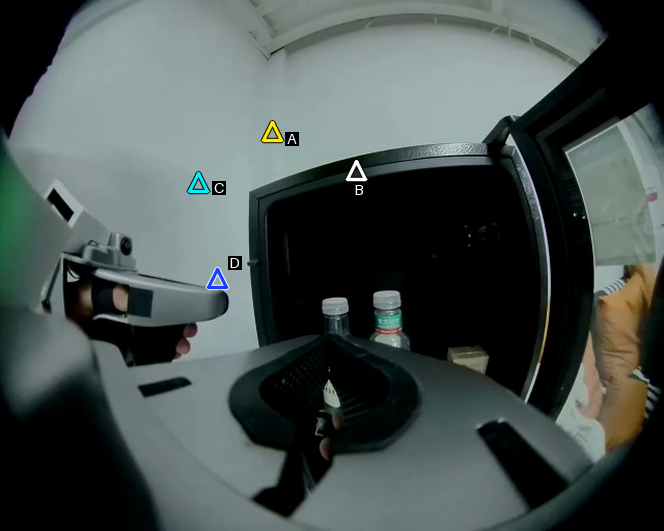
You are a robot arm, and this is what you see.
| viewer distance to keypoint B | 16.5 cm. |
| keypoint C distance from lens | 41.7 cm. |
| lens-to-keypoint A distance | 60.4 cm. |
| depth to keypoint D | 47.3 cm. |
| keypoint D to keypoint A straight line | 70.9 cm. |
